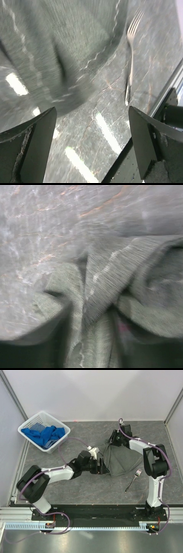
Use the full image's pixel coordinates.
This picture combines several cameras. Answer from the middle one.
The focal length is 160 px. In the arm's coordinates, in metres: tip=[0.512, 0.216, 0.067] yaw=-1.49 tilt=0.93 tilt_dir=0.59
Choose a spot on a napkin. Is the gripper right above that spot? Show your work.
Napkin: at (101, 292)
Spot straight below the gripper: (90, 306)
Offset right in the picture ≈ 0.016 m
Offset up in the picture ≈ 0.015 m
Picture right, in the arm's axes = (cos(yaw), sin(yaw)) = (cos(-1.49), sin(-1.49)) = (0.081, -0.997)
Picture up, in the arm's axes = (-sin(yaw), cos(yaw)) = (0.997, 0.081)
Move = offset right × picture right + offset up × picture up = 0.016 × (0.081, -0.997) + 0.015 × (0.997, 0.081) = (0.016, -0.015) m
New position = tip + move = (0.512, 0.216) + (0.016, -0.015) = (0.528, 0.201) m
Length of the move = √(0.016² + (-0.015)²) = 0.022 m
Lined up (within 0.02 m)? 0.022 ≥ 0.02, so no
